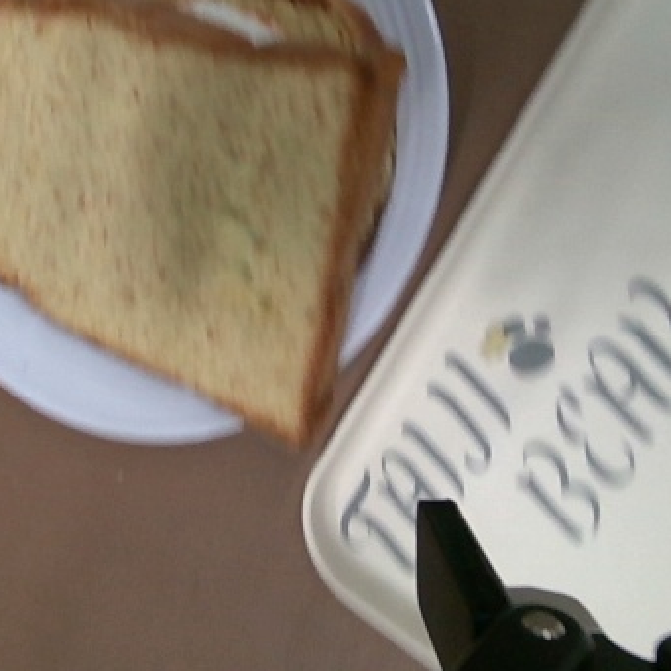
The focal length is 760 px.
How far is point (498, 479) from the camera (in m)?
0.252
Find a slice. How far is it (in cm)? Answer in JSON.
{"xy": [168, 178], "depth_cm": 21.8}
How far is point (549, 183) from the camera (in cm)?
24.2
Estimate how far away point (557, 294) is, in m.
0.243
